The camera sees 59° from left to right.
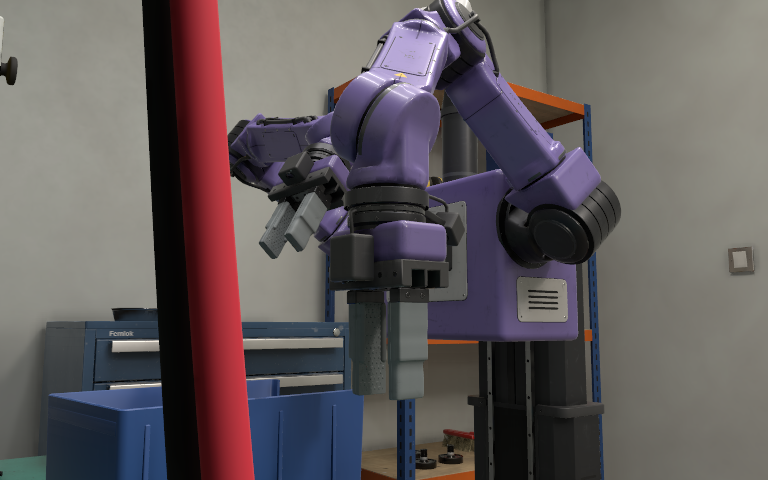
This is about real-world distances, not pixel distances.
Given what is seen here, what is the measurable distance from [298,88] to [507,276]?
161.3cm

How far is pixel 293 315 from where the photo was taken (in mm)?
2265

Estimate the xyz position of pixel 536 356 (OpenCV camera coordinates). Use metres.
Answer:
(0.253, 0.193, 1.117)

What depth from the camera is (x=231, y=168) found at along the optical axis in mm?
1169

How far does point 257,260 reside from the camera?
7.244 feet

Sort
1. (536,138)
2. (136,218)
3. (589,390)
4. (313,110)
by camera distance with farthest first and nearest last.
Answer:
(589,390), (313,110), (136,218), (536,138)

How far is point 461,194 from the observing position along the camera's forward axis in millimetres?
1008

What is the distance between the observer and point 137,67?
2039mm

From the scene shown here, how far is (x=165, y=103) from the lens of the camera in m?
0.063

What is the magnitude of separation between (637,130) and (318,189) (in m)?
2.264

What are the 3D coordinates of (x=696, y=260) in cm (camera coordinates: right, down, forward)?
(116.2, 7.6, 250.6)

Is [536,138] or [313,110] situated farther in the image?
[313,110]

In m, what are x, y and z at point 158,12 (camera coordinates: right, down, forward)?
(-0.021, -0.022, 0.064)

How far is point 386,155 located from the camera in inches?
20.73

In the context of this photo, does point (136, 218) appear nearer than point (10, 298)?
No

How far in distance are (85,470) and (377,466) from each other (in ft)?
5.567

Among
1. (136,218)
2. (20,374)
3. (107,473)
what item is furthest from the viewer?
(136,218)

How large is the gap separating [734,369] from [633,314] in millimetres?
437

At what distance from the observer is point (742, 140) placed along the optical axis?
2.401 metres

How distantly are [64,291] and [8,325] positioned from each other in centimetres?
16.0

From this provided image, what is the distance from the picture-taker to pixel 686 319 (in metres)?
2.520

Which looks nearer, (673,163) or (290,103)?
(290,103)

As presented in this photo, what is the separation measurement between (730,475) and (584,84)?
5.477 ft
